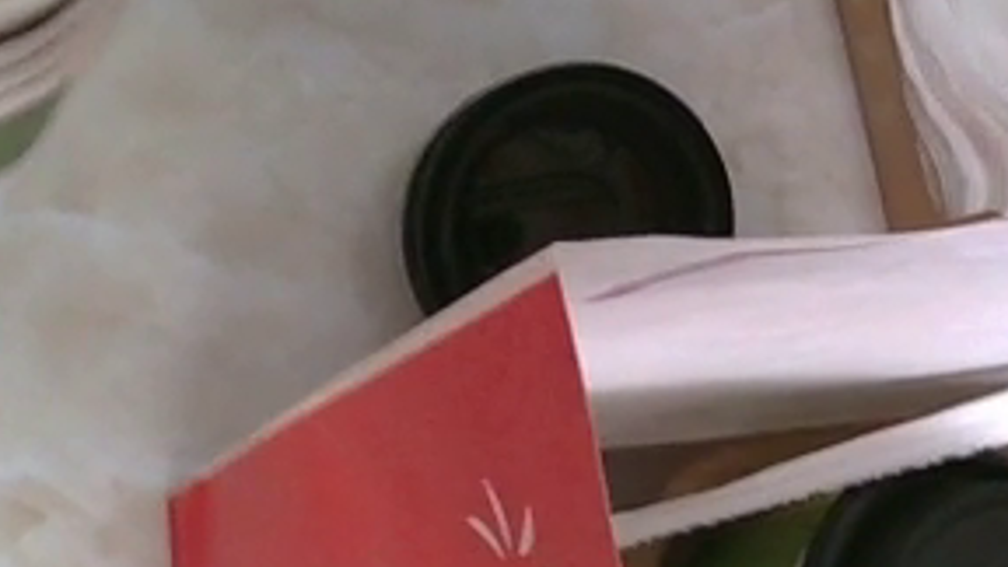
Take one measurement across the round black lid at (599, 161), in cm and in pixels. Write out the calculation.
True size ≈ 8.6 cm
Edge pixels: (406, 211), (707, 134)
Size in pixels = √((707 - 406)² + (211 - 134)²) = 311 px
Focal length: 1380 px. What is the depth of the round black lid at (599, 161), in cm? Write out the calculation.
Distance = focal length × true size / size in pixels = 1380 × 8.6 / 311 = 38.2 cm
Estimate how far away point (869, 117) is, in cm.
46.1
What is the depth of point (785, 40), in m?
0.459
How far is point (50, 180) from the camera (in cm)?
35.4
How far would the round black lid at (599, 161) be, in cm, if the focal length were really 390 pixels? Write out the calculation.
Distance = focal length × true size / size in pixels = 390 × 8.6 / 311 = 10.8 cm
